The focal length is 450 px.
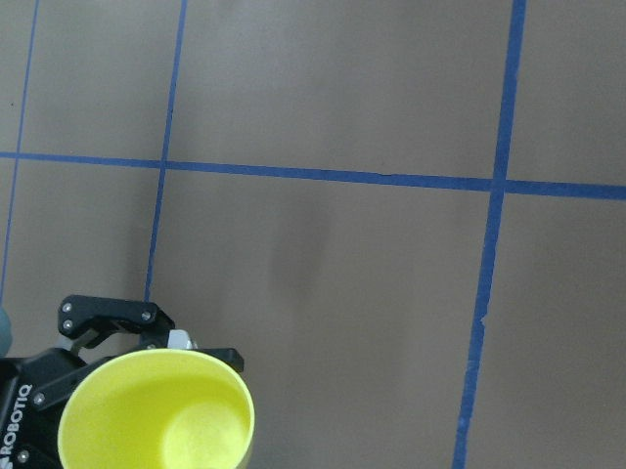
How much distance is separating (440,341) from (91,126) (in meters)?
0.570

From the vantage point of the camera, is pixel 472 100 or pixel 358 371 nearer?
pixel 472 100

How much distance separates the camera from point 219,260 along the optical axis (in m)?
0.499

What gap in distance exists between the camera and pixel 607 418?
0.297 metres

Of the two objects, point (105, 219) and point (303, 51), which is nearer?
point (303, 51)

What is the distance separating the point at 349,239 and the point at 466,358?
139 millimetres

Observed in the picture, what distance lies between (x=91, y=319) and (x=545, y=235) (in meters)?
0.326

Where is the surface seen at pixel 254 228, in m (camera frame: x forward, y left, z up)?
(0.474, 0.061, 0.005)

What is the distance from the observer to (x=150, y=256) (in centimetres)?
56.6

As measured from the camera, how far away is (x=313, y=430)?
1.378 feet

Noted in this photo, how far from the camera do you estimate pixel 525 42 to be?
338 millimetres

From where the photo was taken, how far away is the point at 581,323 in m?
0.309

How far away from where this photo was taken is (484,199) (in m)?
0.348

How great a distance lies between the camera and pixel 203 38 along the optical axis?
1.749 ft

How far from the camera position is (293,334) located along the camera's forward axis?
0.439 metres

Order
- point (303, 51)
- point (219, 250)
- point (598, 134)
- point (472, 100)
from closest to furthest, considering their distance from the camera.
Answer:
1. point (598, 134)
2. point (472, 100)
3. point (303, 51)
4. point (219, 250)

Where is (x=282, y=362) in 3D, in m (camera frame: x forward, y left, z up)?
(0.444, 0.031, -0.128)

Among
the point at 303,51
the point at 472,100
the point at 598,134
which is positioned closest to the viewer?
the point at 598,134

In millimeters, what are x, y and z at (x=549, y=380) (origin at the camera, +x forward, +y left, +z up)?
(317, -166, -104)

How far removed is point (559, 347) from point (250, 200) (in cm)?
31.1

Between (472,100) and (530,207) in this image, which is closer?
(530,207)

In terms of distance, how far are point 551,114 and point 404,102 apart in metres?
0.116

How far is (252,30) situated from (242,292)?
0.931 ft
